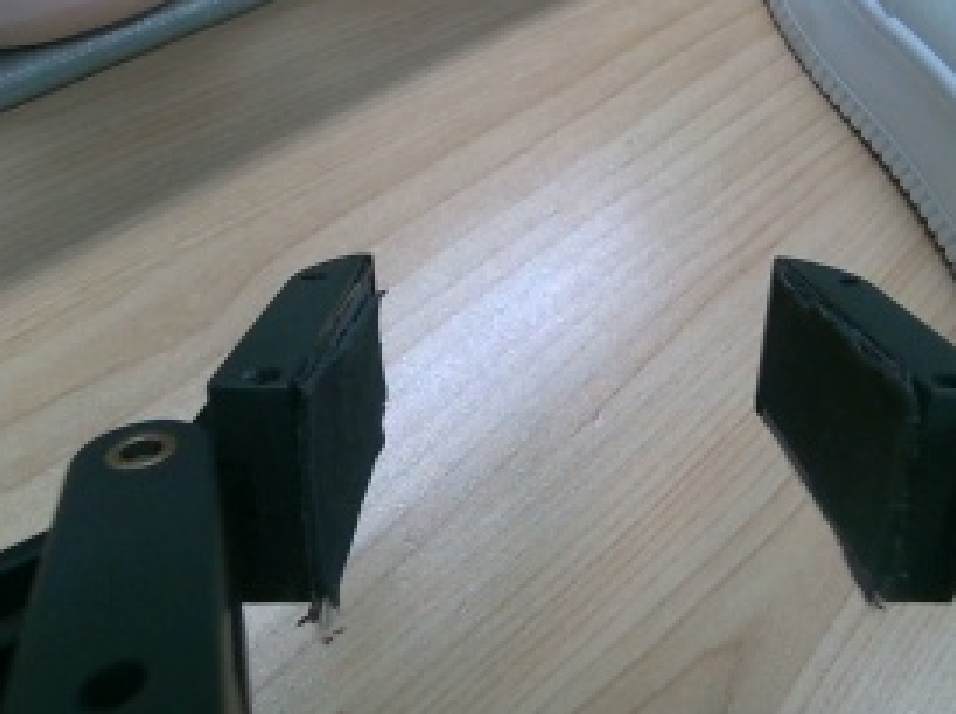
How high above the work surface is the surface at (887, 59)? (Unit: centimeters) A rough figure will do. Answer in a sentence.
The surface at (887, 59) is 2 cm above the work surface.
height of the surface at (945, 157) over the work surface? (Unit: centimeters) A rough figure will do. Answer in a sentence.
The surface at (945, 157) is 2 cm above the work surface.
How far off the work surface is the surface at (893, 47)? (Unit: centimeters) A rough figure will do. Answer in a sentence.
Relative to the work surface, the height of the surface at (893, 47) is 3 cm.
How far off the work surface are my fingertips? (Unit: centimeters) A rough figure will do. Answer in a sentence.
The tool tip's height over the work surface is 7 cm.
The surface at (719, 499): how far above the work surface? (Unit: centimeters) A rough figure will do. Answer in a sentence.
The surface at (719, 499) is 0 cm above the work surface.
